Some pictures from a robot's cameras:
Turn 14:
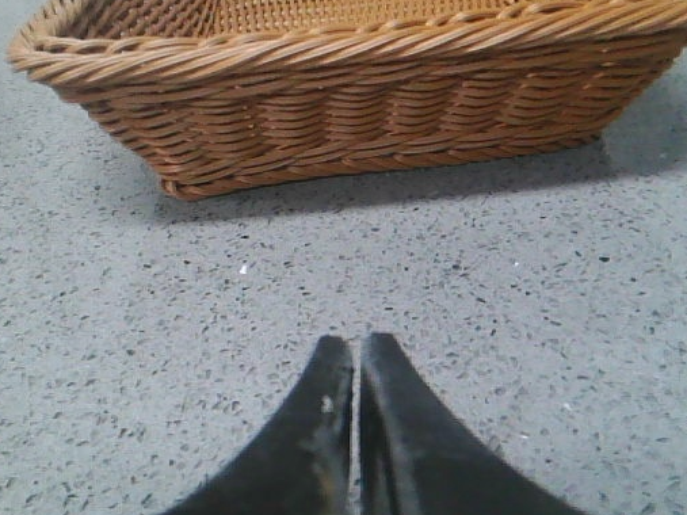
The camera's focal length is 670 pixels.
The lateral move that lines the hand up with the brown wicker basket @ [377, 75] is 1.0 cm right.
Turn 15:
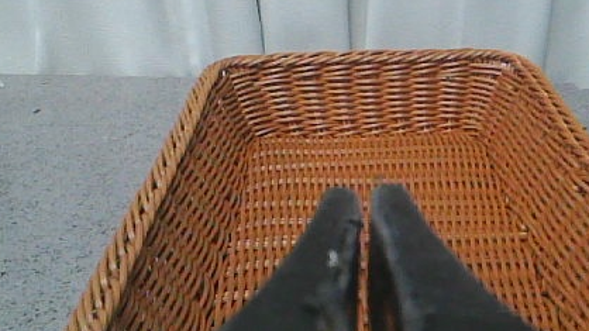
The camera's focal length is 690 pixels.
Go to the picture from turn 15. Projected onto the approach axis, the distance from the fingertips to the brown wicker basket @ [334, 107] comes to 38.2 cm.
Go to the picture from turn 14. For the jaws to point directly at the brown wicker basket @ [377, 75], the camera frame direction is up.
